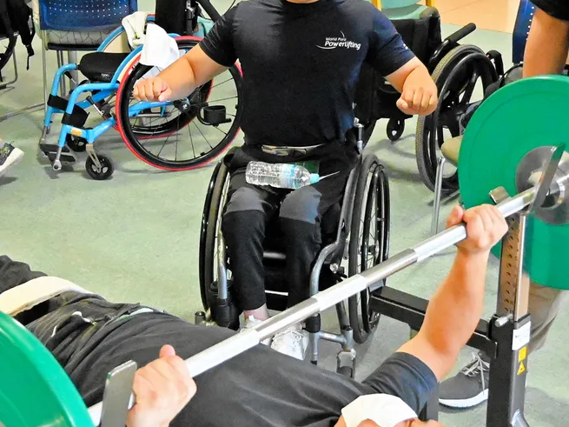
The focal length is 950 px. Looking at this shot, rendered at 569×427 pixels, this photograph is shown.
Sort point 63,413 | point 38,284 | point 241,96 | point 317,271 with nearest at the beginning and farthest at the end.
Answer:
point 63,413 → point 38,284 → point 317,271 → point 241,96

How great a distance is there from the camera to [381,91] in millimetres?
3350

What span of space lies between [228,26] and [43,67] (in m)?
2.09

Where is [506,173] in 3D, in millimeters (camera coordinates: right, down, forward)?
(414, -74, 1796)

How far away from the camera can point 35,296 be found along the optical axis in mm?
1995

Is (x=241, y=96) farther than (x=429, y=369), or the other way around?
(x=241, y=96)

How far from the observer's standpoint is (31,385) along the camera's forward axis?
960 mm

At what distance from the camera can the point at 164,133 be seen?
426 cm

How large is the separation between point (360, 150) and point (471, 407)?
2.46 feet

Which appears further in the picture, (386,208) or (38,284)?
(386,208)

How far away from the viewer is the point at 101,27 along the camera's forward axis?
4.15m

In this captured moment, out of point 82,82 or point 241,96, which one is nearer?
point 241,96

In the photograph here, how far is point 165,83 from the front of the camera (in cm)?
246

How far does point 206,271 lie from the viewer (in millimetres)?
2505

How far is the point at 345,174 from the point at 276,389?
1.03 meters

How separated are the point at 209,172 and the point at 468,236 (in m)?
2.54

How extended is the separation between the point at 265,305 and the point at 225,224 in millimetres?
232

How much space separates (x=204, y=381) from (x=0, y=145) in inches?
99.0

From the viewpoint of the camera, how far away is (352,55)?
2477 millimetres

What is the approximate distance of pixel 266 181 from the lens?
8.18ft

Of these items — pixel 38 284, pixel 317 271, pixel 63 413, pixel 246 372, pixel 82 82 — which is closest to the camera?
pixel 63 413

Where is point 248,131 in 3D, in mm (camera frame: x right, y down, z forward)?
(-98, -219, 2556)

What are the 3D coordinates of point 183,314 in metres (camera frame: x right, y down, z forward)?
(-0.31, 0.31, 2.91)
